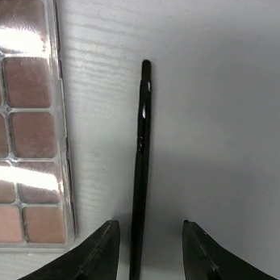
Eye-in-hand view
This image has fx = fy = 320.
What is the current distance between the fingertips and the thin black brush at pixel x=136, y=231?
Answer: 0.7cm
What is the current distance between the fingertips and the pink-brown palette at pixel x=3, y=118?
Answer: 7.9cm
